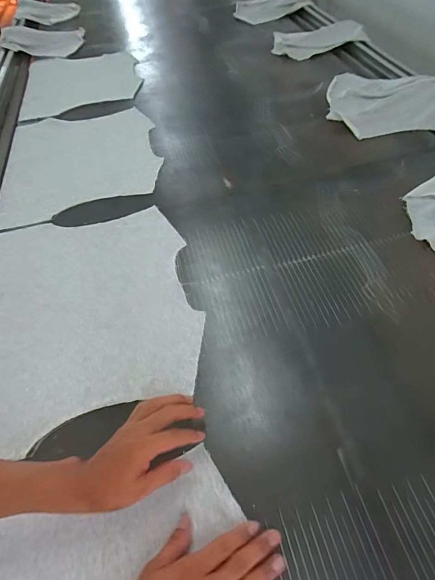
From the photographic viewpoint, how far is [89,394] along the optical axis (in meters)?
0.54

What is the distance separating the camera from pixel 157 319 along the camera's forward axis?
0.60 meters

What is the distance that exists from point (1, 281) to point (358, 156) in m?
0.83

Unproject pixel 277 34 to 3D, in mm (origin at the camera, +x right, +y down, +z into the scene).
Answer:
(216, -924, 1187)

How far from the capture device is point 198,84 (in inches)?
43.54

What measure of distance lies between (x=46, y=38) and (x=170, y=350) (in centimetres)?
144.7

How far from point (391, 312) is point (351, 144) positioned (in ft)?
1.65

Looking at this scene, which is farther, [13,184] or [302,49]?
[302,49]

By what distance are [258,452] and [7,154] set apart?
99.1cm

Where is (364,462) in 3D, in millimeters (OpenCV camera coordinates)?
(190, 221, 460)

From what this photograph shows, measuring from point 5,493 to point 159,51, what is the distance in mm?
1485

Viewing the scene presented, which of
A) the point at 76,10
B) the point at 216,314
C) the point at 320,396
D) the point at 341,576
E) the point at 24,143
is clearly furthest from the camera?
the point at 76,10

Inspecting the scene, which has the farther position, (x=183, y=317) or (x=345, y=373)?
(x=183, y=317)

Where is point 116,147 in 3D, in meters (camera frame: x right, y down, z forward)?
(-0.272, -0.383, 0.910)

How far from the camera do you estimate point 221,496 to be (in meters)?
0.45

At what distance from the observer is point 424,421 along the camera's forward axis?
0.47m

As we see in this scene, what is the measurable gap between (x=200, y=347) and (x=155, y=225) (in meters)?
0.31

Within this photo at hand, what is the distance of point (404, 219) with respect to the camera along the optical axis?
684mm

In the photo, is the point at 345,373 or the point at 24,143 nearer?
the point at 345,373

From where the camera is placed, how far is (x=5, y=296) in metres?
0.65

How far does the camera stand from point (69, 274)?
2.214 feet

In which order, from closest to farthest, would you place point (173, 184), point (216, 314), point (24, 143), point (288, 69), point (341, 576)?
point (341, 576)
point (216, 314)
point (173, 184)
point (24, 143)
point (288, 69)

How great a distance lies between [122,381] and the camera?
542 millimetres
